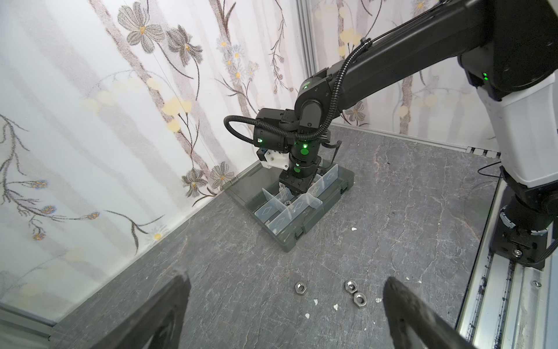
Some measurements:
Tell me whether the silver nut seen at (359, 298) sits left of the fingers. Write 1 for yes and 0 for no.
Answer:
0
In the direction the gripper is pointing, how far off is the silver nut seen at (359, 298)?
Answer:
0.181 m.
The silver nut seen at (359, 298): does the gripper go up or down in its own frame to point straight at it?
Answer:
Down.
